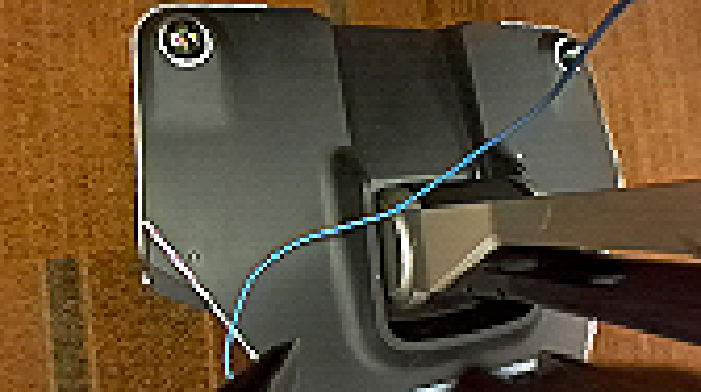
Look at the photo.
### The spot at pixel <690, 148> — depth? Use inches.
Approx. 41.1 inches

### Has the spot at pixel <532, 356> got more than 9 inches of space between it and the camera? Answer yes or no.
Yes

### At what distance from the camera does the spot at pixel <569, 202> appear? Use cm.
Approx. 20.5 centimeters

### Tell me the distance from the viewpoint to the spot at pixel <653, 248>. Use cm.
Approx. 16.8 centimeters

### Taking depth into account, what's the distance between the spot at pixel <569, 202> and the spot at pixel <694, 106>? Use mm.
Approx. 1238 millimeters

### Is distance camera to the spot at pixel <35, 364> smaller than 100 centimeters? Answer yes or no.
Yes

